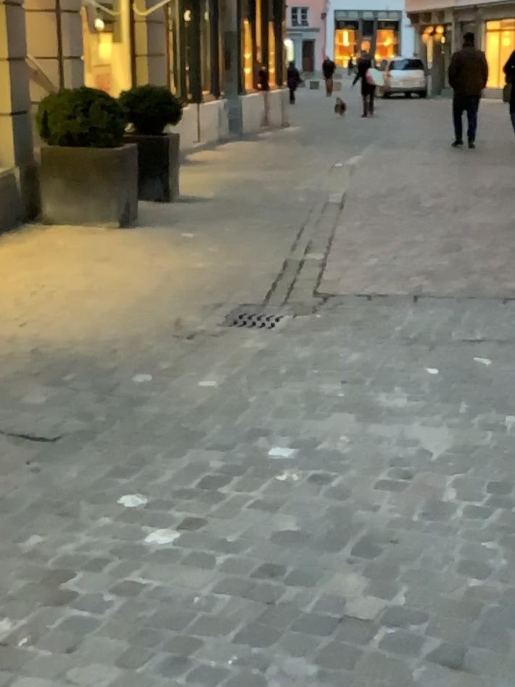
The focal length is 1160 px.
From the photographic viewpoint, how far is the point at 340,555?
10.1ft

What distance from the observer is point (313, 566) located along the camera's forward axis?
119 inches

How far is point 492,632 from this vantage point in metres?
2.68

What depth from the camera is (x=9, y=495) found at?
3579 millimetres

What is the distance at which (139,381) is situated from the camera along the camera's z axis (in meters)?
4.67

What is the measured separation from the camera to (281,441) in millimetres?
3971

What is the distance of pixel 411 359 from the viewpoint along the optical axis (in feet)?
16.1
